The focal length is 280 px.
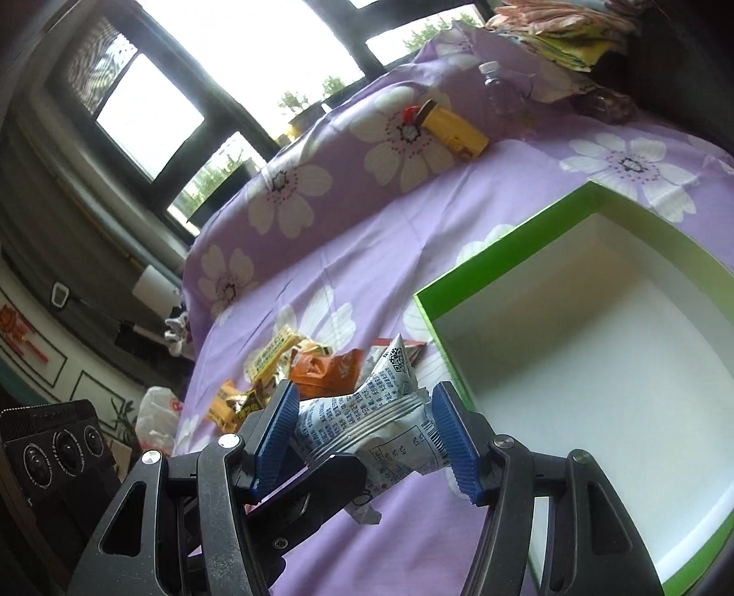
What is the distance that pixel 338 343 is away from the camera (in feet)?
1.156

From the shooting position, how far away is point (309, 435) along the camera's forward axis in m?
0.111

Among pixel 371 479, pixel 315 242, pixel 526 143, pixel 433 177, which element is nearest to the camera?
pixel 371 479

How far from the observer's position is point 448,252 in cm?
33.0

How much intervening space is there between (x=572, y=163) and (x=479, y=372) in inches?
13.41

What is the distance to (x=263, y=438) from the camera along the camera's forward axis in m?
0.080

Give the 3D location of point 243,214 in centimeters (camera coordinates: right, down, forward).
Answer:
(-29.2, -23.7, 60.6)

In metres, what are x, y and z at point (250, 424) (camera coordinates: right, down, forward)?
(-0.040, 0.039, 0.087)

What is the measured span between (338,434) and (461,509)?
0.129 metres

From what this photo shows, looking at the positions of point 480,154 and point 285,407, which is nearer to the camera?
point 285,407

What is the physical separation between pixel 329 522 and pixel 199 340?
654 mm

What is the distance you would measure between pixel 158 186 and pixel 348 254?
1289 mm

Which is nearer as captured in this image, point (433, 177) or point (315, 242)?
point (433, 177)

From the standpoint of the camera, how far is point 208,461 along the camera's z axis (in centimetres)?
6.4

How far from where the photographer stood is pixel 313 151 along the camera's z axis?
52.6 cm

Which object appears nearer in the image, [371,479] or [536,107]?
[371,479]

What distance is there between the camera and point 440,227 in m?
0.352

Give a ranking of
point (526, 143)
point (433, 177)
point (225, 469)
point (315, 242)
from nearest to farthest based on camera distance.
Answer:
point (225, 469), point (526, 143), point (433, 177), point (315, 242)

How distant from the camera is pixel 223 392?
39.9 cm

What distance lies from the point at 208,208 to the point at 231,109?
55.3 centimetres

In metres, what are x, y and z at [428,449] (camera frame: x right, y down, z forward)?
(0.025, 0.053, 0.100)

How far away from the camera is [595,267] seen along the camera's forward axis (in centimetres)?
19.5

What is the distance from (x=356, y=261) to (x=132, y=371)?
235.4 centimetres
